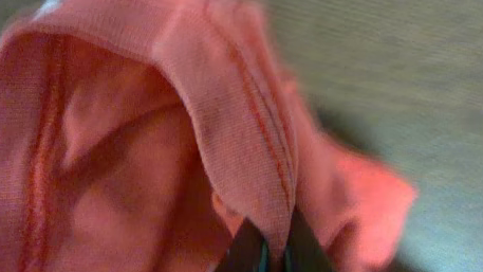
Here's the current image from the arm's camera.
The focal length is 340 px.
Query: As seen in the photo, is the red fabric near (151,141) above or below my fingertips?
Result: above
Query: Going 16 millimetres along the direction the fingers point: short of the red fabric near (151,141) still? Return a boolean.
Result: true
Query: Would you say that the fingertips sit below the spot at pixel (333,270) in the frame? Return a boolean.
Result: false
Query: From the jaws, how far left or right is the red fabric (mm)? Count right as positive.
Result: -44
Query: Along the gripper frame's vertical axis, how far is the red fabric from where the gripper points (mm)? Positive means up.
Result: 5
